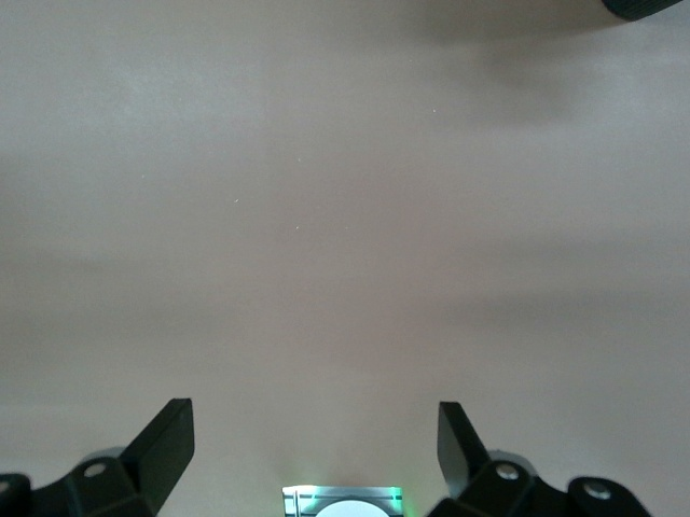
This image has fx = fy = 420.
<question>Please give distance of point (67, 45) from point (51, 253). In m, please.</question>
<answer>0.283</answer>
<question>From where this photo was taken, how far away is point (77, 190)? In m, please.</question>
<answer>0.572</answer>
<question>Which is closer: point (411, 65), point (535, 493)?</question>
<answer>point (535, 493)</answer>
